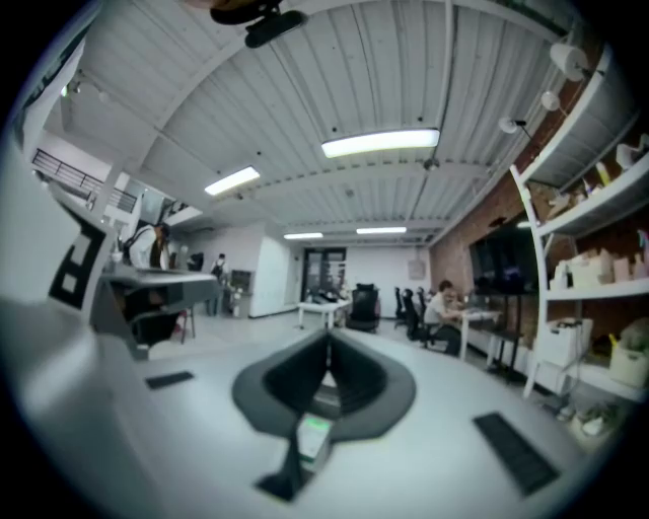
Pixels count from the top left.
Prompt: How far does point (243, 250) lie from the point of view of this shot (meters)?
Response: 4.215 m.

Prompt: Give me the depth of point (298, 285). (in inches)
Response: 232.3 in.

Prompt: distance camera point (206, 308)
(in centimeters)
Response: 343.9 cm.

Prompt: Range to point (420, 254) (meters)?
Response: 4.783 m.

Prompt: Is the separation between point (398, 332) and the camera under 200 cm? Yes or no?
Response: No.

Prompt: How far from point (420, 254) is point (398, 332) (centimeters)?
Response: 285.6 cm.

